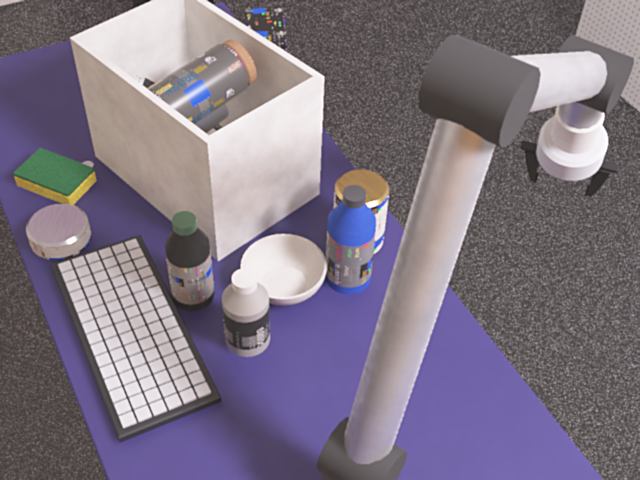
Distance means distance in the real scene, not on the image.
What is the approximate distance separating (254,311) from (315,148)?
0.298m

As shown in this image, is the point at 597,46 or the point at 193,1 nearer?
the point at 597,46

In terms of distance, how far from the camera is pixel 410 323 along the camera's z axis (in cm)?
77.9

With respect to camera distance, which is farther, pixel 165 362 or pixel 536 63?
pixel 165 362

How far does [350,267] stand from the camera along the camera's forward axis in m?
1.151

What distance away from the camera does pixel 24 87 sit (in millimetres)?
1479

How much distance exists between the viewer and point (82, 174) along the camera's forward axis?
1298mm

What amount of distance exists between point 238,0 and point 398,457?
9.003 feet

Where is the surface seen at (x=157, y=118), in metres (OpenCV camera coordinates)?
(-0.212, -0.159, 1.133)

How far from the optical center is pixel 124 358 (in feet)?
3.587

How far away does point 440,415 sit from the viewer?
3.500ft

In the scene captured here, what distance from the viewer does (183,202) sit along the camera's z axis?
1.210 m

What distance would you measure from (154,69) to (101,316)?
419 millimetres

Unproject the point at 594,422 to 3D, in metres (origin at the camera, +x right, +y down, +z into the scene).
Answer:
(0.672, 0.447, 2.125)

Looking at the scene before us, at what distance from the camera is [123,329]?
112.0 cm

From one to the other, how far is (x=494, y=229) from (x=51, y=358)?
4.238 feet

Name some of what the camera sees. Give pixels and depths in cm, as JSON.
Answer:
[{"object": "can", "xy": [58, 231], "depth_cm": 120.8}]
